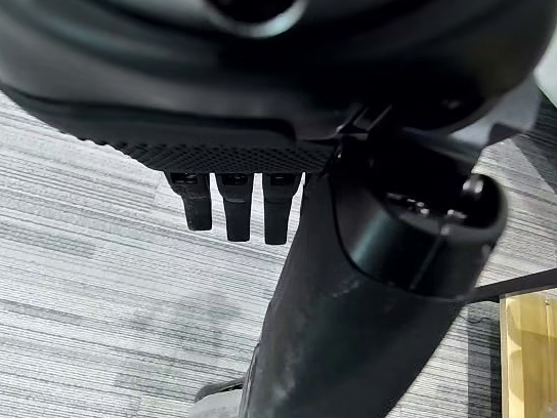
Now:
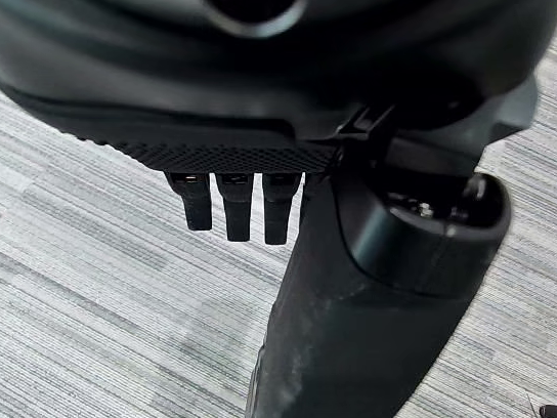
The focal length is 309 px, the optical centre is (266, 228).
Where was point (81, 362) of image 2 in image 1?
[30, 365]
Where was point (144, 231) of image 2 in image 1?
[62, 221]
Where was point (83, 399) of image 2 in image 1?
[43, 398]
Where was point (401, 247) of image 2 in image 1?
on the gripper
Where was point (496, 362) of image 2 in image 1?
hidden
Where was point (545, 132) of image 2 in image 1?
hidden
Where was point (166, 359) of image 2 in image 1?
[119, 339]
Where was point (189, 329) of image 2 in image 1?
[137, 305]
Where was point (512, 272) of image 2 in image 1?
hidden
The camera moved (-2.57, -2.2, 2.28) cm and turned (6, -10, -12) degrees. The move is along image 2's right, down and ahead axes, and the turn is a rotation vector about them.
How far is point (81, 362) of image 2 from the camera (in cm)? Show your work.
Same point in image 1: (30, 365)
Lens distortion: small
Corrected for the turn = (30, 365) rotated by (-6, 10, 12) degrees = (75, 343)
Parallax in y = 343 - 362 = -19 px
Pixels from centre = 343 - 228 = 115 px
Depth = (focal length * move down - pixels from centre * move ahead) / parallax = (309 * (-2.2) - 115 * 2.28) / (-19) = (-679.8 - 262.2) / (-19) = -942 / (-19) = 49.6 cm
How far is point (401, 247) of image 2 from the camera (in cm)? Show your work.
Same point in image 1: it moves with the camera, so can't triangulate
Depth ~ 4.8 cm
